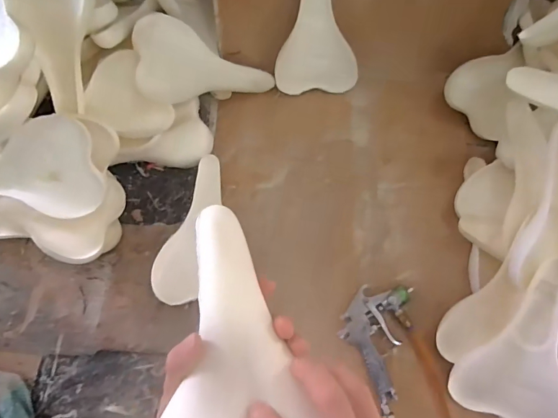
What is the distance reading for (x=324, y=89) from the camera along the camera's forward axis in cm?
76.8

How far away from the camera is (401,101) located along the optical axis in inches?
31.31

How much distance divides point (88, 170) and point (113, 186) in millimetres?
74

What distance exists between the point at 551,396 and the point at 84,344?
0.716m

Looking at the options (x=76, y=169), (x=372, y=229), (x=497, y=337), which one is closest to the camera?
(x=497, y=337)

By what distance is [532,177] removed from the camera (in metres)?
0.604

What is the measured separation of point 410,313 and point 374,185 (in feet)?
0.769

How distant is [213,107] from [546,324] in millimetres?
664

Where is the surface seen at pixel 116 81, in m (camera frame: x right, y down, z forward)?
(-0.282, -0.224, 0.702)

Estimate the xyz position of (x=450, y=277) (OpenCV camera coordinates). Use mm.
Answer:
(287, 114, 661)

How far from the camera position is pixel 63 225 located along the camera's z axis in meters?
0.664

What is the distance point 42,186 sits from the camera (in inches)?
25.56

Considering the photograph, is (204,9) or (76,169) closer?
(76,169)

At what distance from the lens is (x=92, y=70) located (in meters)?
0.713

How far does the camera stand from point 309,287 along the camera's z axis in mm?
679

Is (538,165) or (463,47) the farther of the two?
(463,47)

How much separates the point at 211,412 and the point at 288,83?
0.618 meters

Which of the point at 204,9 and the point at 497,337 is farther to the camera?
the point at 204,9

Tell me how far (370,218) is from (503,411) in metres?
0.349

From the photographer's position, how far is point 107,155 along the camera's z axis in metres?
0.658

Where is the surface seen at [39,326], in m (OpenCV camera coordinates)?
(-0.406, 0.199, 0.708)

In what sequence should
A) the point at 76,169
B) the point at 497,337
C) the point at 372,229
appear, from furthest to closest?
the point at 372,229
the point at 76,169
the point at 497,337

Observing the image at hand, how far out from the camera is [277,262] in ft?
2.290
